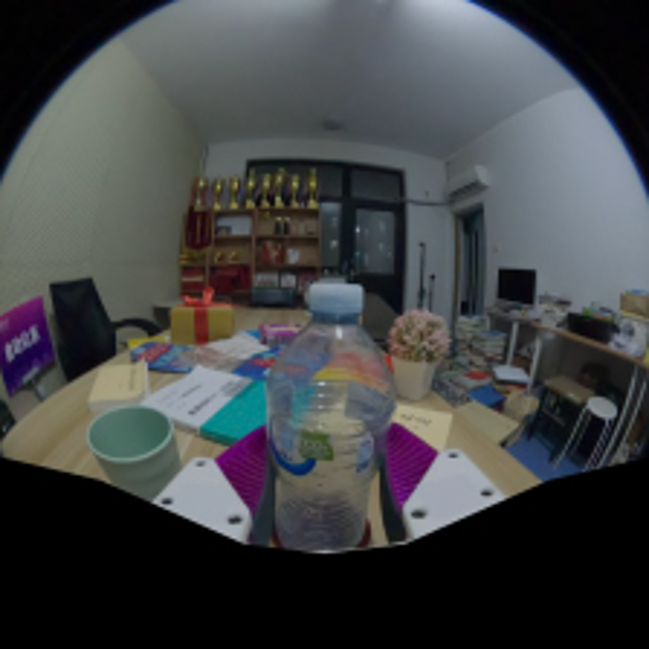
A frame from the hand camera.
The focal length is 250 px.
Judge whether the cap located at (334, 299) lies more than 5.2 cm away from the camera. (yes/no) yes
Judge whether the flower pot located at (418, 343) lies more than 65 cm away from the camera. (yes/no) no
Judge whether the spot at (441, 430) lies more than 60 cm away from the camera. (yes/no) no
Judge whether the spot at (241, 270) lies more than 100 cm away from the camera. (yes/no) yes
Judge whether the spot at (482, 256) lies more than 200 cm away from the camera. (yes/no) yes
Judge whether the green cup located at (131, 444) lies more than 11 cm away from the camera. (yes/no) yes
